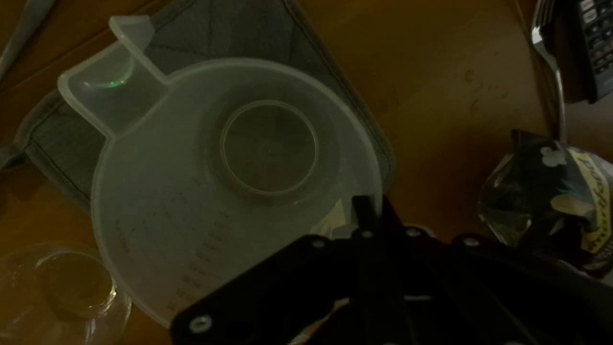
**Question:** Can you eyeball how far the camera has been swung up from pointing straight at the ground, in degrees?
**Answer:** 18 degrees.

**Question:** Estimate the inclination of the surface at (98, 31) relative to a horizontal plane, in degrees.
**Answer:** 0 degrees.

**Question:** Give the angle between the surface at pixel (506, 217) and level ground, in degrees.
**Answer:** 84 degrees.

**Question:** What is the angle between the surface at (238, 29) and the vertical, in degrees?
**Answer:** 89 degrees.

